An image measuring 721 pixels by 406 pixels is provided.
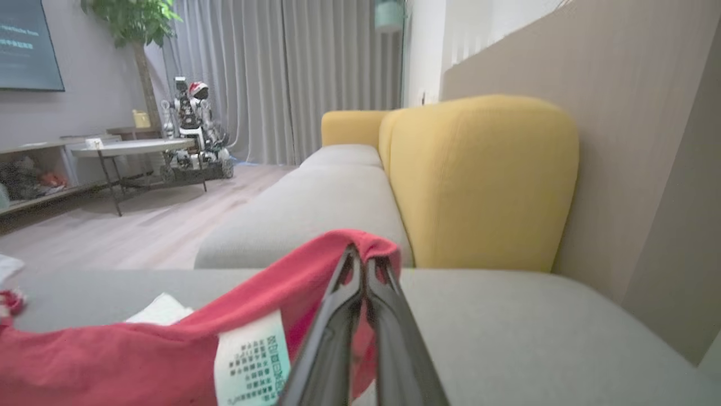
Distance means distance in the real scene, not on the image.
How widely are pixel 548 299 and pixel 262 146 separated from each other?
3.832 m

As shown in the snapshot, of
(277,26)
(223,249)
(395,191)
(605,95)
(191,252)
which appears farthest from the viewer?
(277,26)

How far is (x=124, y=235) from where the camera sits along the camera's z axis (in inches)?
63.76

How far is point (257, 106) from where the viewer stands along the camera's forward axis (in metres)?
3.642

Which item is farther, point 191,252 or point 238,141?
point 238,141

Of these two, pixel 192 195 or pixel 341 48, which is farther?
pixel 341 48

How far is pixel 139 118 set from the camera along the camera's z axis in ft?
8.680

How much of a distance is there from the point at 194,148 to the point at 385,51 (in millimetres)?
2420

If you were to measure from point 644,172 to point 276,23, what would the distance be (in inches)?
153.36

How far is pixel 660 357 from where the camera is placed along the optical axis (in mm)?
317

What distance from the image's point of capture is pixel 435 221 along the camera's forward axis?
59.7 centimetres

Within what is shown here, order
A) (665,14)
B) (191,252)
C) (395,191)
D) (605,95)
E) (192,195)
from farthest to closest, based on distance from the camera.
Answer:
(192,195)
(191,252)
(395,191)
(605,95)
(665,14)

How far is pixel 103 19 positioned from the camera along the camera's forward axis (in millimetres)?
2490

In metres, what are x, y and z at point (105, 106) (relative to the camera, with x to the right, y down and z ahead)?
(-2.389, -0.900, 2.544)

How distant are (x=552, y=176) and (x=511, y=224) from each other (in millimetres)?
116

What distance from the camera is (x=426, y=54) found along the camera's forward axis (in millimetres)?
2126

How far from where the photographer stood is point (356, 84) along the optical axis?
3.525 metres

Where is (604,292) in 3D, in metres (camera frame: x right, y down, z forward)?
(0.428, 0.158, 0.480)

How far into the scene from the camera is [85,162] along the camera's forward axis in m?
2.125

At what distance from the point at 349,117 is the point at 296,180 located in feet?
5.516

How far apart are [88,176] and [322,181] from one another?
7.327 ft

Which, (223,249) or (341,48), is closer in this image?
(223,249)

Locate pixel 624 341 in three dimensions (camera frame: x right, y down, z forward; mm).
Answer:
(337, 177, 344)
